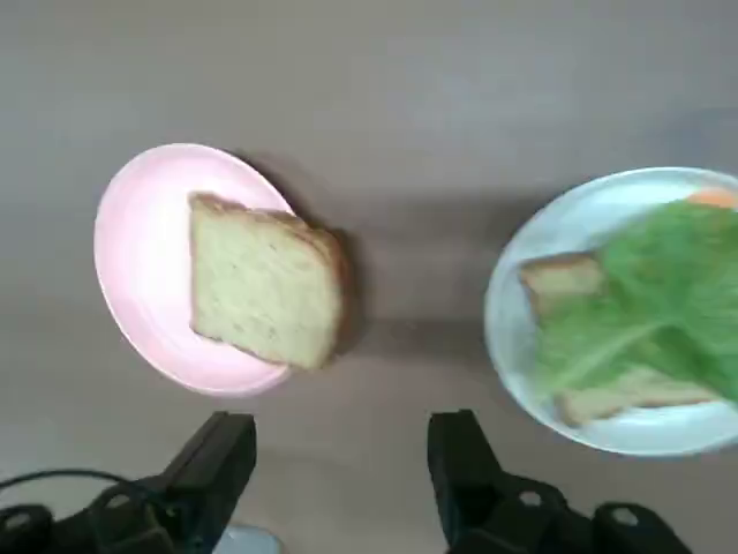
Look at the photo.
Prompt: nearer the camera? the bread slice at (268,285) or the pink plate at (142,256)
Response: The bread slice

